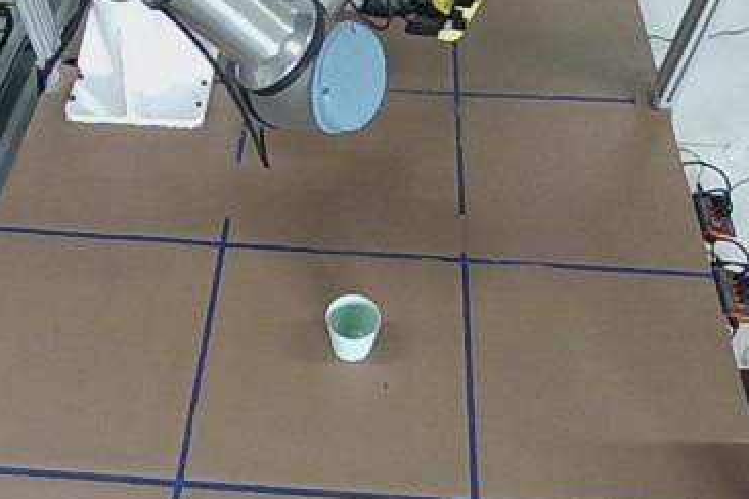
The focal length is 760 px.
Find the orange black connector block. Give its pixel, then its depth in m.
(733, 268), 1.295 m
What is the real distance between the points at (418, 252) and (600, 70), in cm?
60.0
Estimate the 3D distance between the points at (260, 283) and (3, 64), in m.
1.869
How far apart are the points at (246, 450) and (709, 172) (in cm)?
106.2
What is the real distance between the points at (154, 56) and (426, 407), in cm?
80.4
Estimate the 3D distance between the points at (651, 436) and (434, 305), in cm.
35.9
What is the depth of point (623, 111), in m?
1.440
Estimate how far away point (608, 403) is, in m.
1.089
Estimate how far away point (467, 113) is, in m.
1.440
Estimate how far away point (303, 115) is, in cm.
83.5
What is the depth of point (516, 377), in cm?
111.9
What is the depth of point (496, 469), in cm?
102.9
